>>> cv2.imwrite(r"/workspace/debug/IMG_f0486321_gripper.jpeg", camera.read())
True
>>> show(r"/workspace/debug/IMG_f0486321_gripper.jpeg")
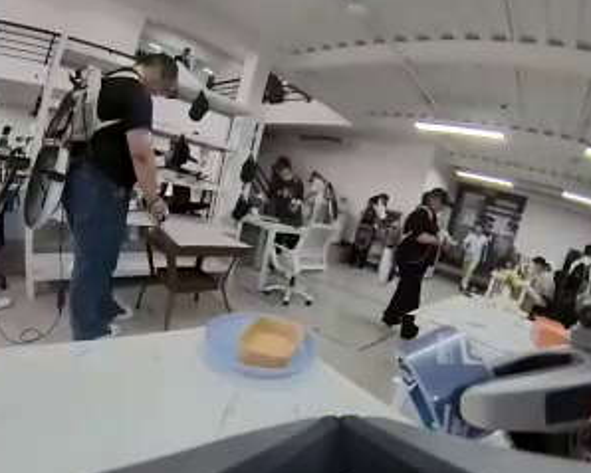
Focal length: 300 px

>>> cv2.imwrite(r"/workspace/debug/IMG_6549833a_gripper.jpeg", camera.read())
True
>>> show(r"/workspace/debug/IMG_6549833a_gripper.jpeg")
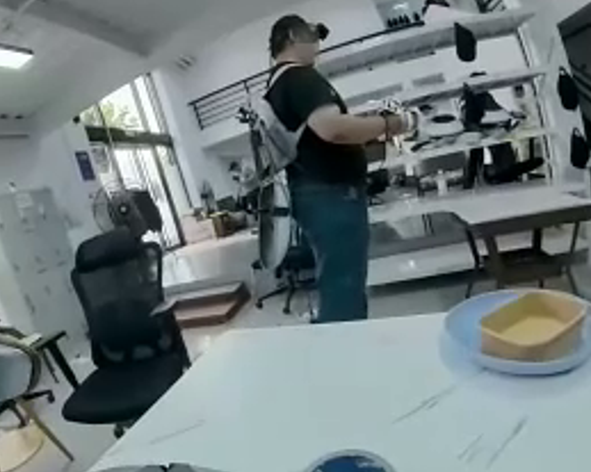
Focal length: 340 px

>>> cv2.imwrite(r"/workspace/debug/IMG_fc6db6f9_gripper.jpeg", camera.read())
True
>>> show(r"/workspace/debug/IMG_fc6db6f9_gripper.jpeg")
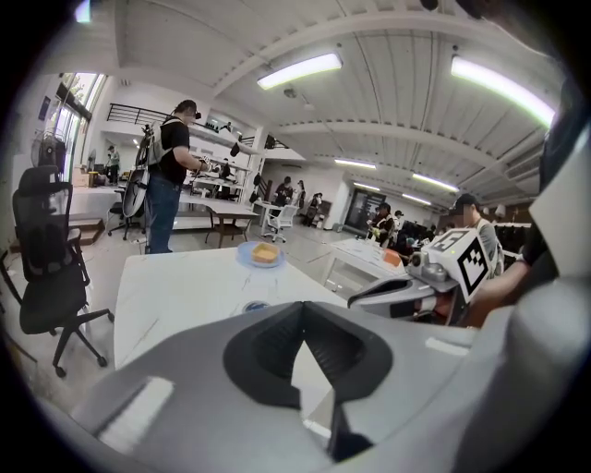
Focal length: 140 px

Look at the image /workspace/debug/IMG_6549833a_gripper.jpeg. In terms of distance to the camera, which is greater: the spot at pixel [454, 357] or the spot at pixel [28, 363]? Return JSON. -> {"value": "spot at pixel [454, 357]"}
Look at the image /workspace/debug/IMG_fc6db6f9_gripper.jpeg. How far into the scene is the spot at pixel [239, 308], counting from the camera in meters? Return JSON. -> {"value_m": 0.37}
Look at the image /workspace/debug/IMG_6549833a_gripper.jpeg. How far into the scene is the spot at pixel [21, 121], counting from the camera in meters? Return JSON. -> {"value_m": 3.35}
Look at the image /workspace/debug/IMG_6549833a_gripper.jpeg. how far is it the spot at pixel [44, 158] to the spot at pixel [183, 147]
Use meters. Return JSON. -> {"value_m": 2.52}
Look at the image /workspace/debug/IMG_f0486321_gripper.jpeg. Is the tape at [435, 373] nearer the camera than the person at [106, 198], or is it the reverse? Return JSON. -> {"value": "tape"}
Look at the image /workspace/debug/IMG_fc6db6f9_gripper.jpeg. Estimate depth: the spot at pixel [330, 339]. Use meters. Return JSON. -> {"value_m": 0.07}
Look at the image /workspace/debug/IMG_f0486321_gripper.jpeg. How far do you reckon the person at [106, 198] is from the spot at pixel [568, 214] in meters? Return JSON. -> {"value_m": 6.70}
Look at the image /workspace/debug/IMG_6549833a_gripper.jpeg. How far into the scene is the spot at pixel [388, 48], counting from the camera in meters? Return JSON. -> {"value_m": 2.71}
